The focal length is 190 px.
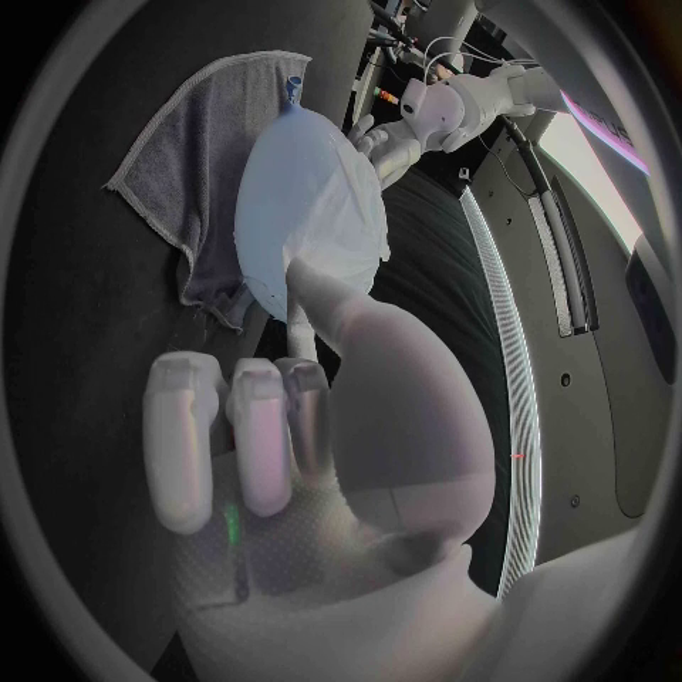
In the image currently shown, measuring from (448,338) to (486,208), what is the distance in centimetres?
156.4

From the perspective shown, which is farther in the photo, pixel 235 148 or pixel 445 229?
pixel 445 229

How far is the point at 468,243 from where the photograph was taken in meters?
1.568

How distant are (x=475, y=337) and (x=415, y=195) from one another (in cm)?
114.8

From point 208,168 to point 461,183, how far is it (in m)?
2.834

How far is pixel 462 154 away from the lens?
5.147 ft

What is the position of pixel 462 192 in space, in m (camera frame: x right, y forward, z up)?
(1.653, 1.878, 1.546)

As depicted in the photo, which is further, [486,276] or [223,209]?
[486,276]

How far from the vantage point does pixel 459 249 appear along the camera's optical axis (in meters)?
1.451

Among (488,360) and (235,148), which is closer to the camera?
(235,148)

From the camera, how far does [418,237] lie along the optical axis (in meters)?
1.262

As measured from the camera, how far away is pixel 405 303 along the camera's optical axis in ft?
3.350

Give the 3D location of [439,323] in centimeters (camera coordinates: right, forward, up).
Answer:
(64.2, 107.4, 8.5)

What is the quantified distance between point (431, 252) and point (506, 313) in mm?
822

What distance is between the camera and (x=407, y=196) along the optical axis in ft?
4.686

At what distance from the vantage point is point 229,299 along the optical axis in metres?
0.210

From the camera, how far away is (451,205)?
5.698ft
